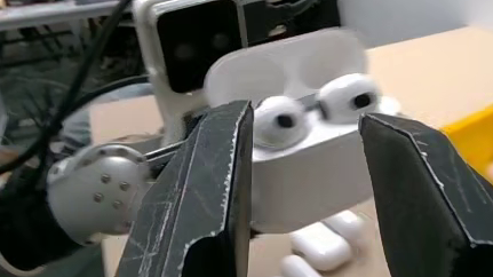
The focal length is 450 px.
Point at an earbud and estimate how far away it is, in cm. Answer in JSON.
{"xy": [350, 95], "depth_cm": 13.8}
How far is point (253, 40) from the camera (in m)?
0.22
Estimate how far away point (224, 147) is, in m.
0.07
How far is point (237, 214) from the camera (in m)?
0.06
